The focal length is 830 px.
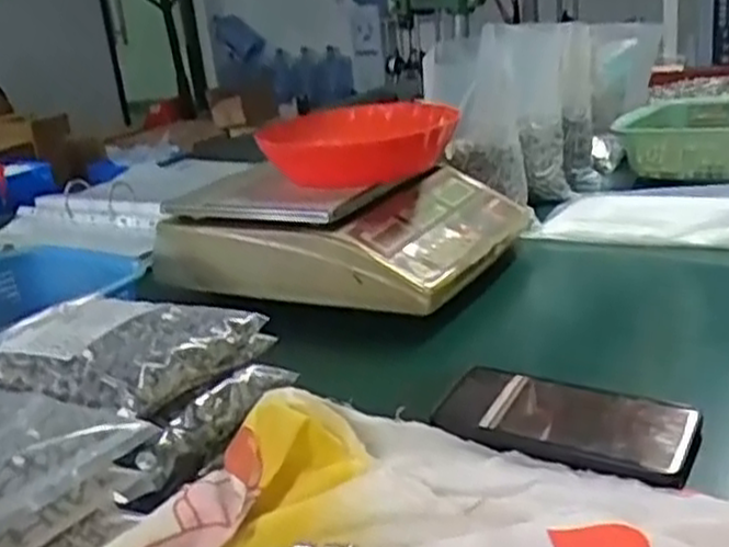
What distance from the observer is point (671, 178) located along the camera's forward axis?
1.08 m

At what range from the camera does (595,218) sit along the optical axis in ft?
3.08

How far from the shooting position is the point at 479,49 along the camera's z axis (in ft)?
3.39

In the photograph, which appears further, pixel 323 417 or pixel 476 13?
pixel 476 13

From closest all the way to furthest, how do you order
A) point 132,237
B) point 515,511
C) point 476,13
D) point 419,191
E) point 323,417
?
1. point 515,511
2. point 323,417
3. point 419,191
4. point 132,237
5. point 476,13

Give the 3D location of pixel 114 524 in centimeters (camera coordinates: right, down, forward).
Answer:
(-13.6, 13.7, 45.6)

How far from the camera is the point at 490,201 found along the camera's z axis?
90.4cm

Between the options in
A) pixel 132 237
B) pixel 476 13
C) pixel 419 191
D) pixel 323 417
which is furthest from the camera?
pixel 476 13

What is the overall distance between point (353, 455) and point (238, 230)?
33.0cm

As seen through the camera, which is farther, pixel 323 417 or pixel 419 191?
pixel 419 191

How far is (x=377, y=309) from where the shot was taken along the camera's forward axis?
0.76 metres

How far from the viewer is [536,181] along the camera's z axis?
3.455 ft

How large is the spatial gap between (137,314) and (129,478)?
5.29 inches

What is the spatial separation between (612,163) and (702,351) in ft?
1.94

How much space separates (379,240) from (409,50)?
1.02 m

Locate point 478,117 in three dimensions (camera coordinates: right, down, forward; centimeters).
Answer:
(13.6, -18.6, 99.2)

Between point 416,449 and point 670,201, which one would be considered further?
point 670,201

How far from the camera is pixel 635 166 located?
109.9 centimetres

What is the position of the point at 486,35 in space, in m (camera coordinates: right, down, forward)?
(0.148, -0.289, 1.011)

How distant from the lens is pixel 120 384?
487 mm

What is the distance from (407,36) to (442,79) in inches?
29.27

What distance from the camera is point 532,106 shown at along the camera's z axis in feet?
3.67

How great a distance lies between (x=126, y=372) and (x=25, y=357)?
0.07 m
